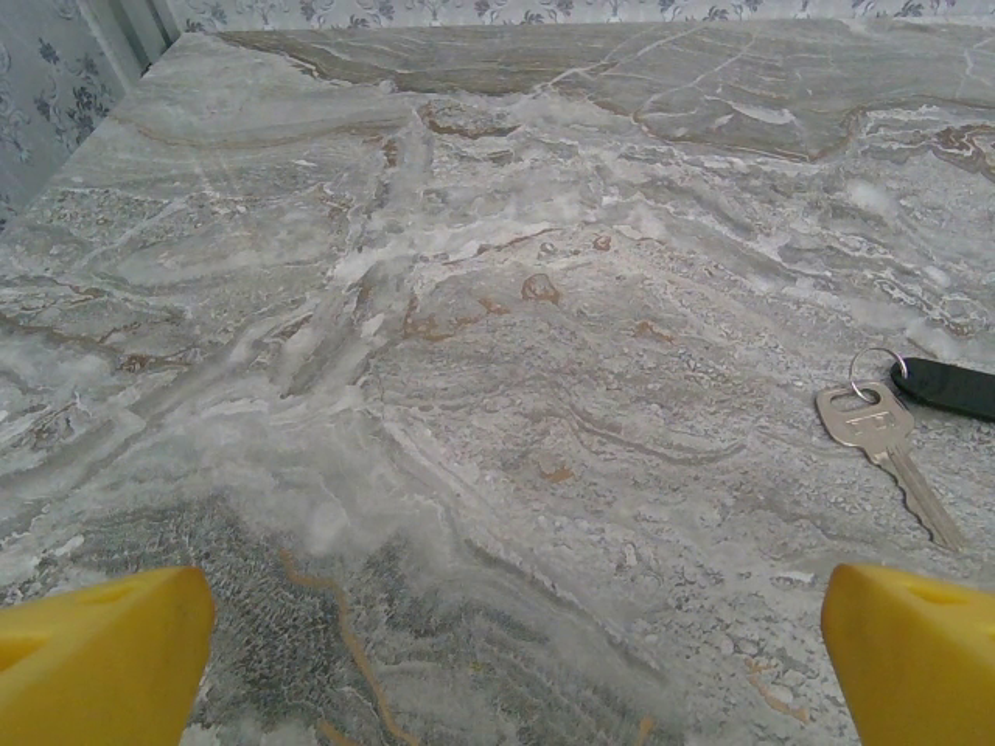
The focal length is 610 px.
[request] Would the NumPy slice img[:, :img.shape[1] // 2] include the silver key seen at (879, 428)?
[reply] no
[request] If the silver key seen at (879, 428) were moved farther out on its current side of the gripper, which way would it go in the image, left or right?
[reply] right
